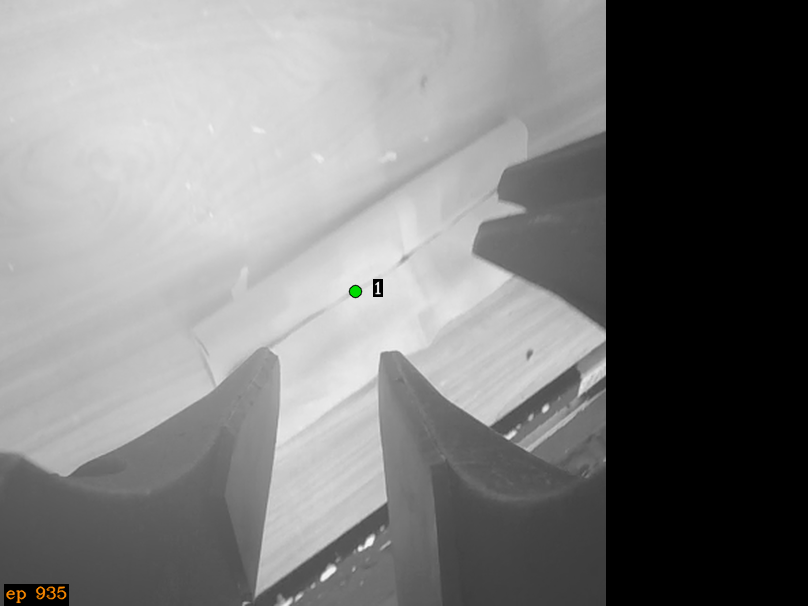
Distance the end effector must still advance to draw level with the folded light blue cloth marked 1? 4.1 centimetres
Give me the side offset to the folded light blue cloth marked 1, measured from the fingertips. right: 0.8 centimetres
